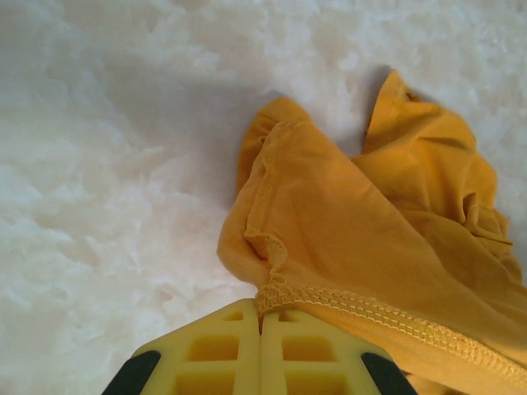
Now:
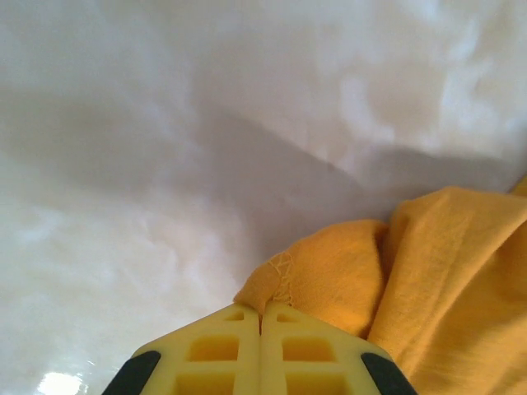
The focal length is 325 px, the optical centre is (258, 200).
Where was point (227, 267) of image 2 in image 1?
[100, 89]
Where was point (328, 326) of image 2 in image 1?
on the gripper
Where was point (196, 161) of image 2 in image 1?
[67, 31]
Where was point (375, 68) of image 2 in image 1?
out of view
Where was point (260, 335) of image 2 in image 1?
on the gripper
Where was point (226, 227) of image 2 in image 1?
[94, 66]
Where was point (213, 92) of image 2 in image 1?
out of view
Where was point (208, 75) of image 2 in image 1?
out of view
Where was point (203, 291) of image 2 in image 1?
[88, 104]
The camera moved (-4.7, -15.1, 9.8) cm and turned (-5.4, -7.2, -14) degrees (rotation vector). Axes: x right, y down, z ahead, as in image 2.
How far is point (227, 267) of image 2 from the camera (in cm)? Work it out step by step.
Same point in image 1: (100, 89)
Lens distortion: small
With the camera's turn undone = (100, 89) rotated by (5.4, 7.2, 14) degrees = (176, 29)
Disparity in y = 29 - 267 = -238 px
Pixels from centre = 29 - 200 = -171 px
Depth = (focal length * move down - pixels from centre * move ahead) / disparity = (325 * (-15.1) - (-171) * 9.8) / (-238) = (-4907.5 - (-1675.8)) / (-238) = -3231.7 / (-238) = 13.6 cm
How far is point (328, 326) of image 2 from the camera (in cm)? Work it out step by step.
Same point in image 1: it moves with the camera, so can't triangulate
Depth by eye: about 7.6 cm
